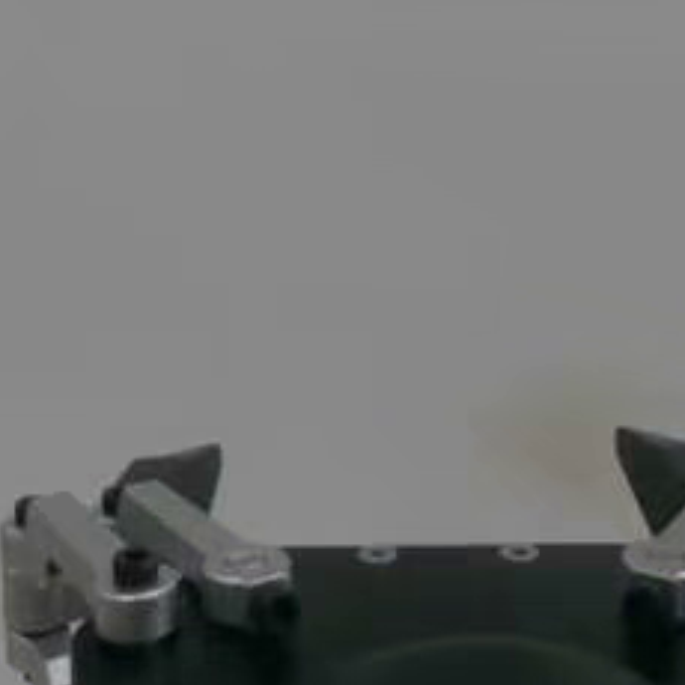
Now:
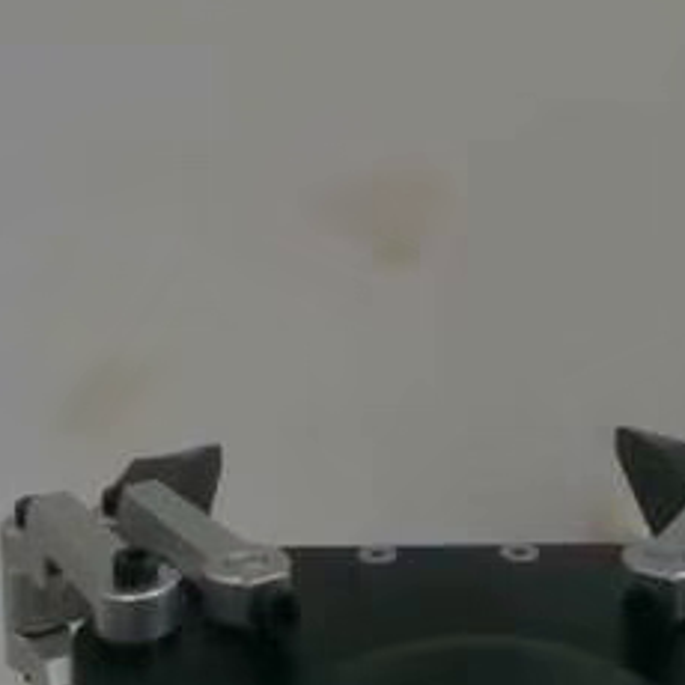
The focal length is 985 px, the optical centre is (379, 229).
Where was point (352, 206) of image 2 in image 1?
[531, 433]
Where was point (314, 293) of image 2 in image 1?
[491, 535]
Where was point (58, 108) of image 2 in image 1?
[204, 334]
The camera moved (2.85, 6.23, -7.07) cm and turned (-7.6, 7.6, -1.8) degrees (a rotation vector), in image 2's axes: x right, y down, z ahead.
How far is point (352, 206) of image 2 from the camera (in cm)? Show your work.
In image 1: (531, 433)
Lens distortion: small
Without the rotation = (531, 433) rotated by (7.6, -7.6, 1.8) degrees = (393, 300)
Shift in y = 300 - 206 = 94 px
Pixels from centre = 300 - 229 = 71 px
Depth = (focal length * move down - pixels from centre * move ahead) / shift = (985 * 6.23 - 71 * (-7.07)) / 94 = (6136.55 - (-501.97)) / 94 = 6638.52 / 94 = 70.6 cm
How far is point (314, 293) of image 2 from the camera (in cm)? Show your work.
In image 1: (491, 535)
Lens distortion: small
Without the rotation = (491, 535) rotated by (7.6, -7.6, 1.8) degrees = (351, 396)
Shift in y = 396 - 293 = 103 px
Pixels from centre = 396 - 229 = 167 px
Depth = (focal length * move down - pixels from centre * move ahead) / shift = (985 * 6.23 - 167 * (-7.07)) / 103 = (6136.55 - (-1180.69)) / 103 = 7317.24 / 103 = 71.0 cm
